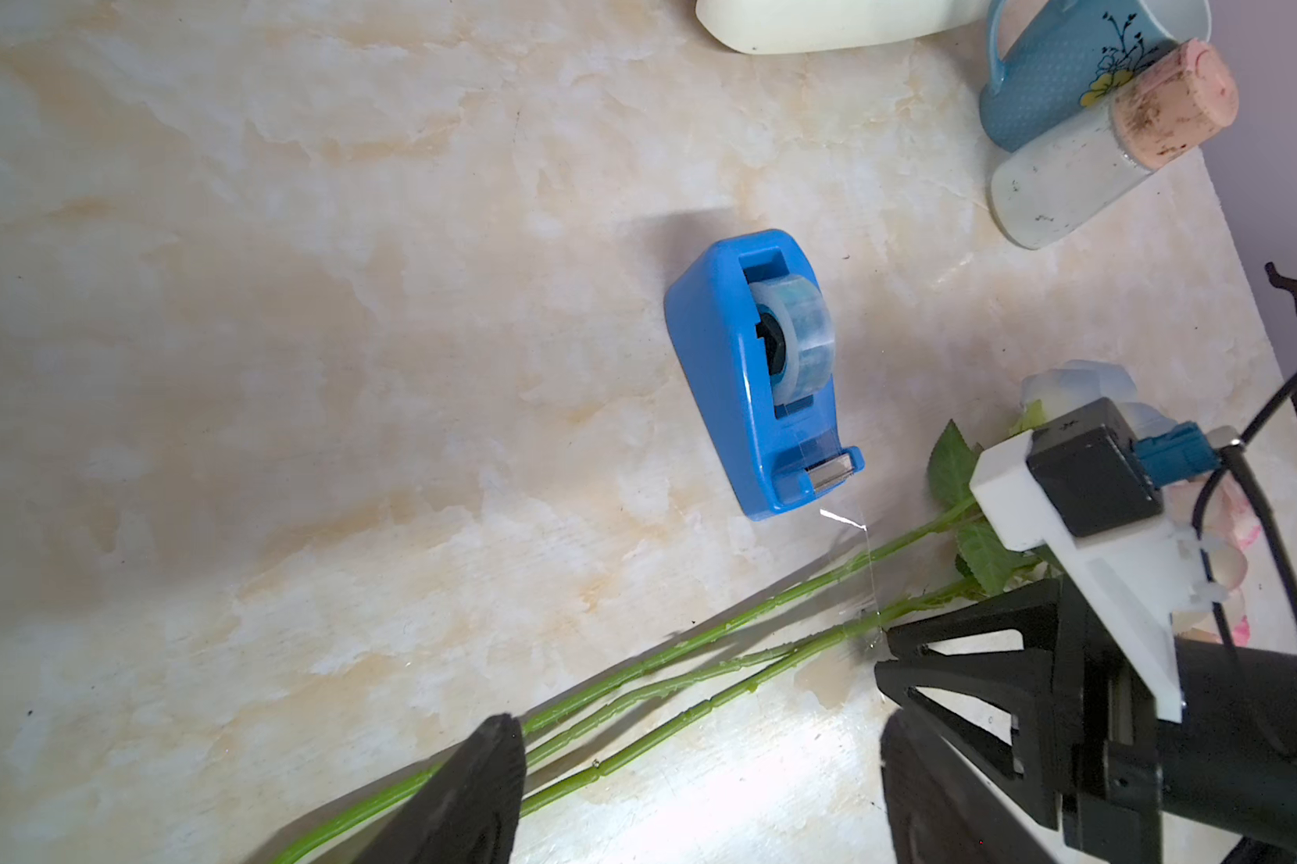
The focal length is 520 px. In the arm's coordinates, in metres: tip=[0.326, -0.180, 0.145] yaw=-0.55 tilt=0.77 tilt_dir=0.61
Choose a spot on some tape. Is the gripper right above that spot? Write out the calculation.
Tape: at (787, 298)
Spot straight below the gripper: (580, 652)
Error right in the picture ≈ 0.067 m
Error up in the picture ≈ 0.132 m
Picture right, in the arm's axes = (cos(yaw), sin(yaw)) = (cos(-0.55), sin(-0.55)) = (0.853, -0.523)
Picture up, in the arm's axes = (-sin(yaw), cos(yaw)) = (0.523, 0.853)
Move = error right × picture right + error up × picture up = 0.067 × (0.853, -0.523) + 0.132 × (0.523, 0.853) = (0.126, 0.078) m
New position = tip + move = (0.326, -0.180) + (0.126, 0.078) = (0.452, -0.102) m
Distance to move = √(0.126² + 0.078²) = 0.148 m
Lined up (within 0.02 m)? 0.148 ≥ 0.02, so no
